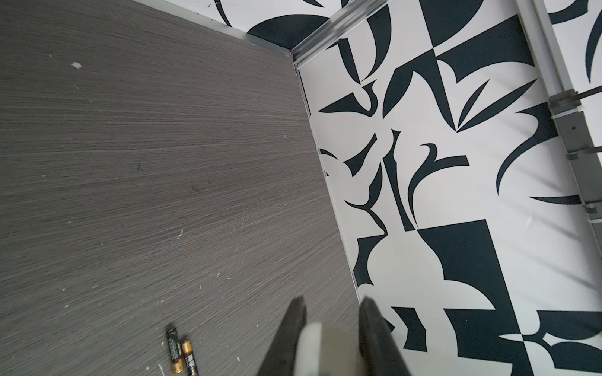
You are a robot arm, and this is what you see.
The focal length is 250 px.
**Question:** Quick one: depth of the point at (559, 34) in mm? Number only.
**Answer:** 330

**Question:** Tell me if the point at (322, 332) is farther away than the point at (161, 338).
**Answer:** No.

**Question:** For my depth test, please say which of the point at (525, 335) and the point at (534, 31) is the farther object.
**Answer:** point at (525, 335)

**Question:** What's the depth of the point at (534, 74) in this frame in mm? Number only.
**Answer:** 357

